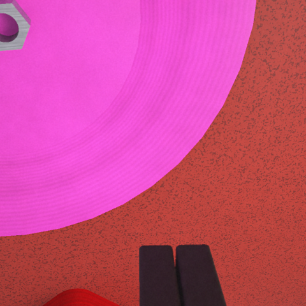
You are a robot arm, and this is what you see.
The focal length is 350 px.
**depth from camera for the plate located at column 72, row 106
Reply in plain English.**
The camera is 18.5 cm from the plate located at column 72, row 106.

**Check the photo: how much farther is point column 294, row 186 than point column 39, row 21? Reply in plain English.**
That's about 11.3 cm.

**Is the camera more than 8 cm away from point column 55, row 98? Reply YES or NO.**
YES

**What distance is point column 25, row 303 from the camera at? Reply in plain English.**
27.8 cm or so.

